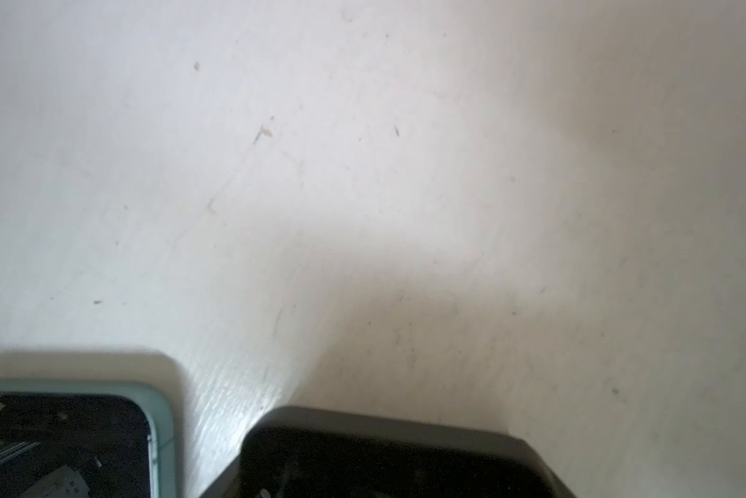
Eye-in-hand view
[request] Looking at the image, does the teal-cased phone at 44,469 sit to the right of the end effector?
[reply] No
